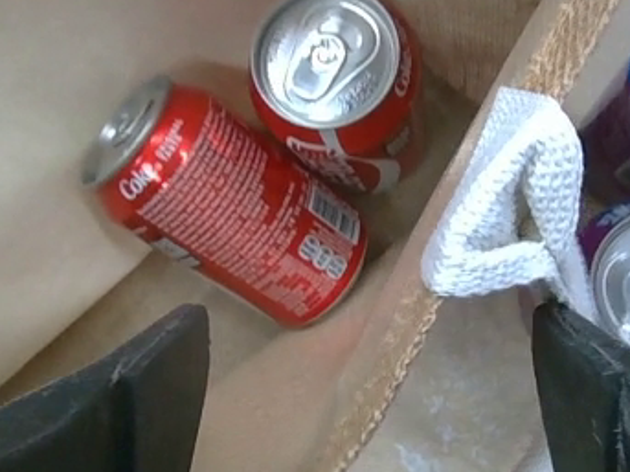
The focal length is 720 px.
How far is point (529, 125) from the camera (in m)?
0.112
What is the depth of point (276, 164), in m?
0.288
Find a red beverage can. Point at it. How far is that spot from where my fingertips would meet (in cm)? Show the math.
Where the fingertips would meet: pixel (370, 316), depth ≈ 15.0 cm
Red beverage can: pixel (337, 56), depth ≈ 25.6 cm
Forward = object depth - fingertip depth = 25.6 - 15.0 = 10.6 cm
Right of the fingertips ≈ -1.3 cm
Down from the fingertips ≈ -8.1 cm
Distance = sqrt(forward^2 + right^2 + down^2) = sqrt(10.6^2 + (-1.3)^2 + (-8.1)^2) = 13.4 cm
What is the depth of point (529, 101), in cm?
11.5
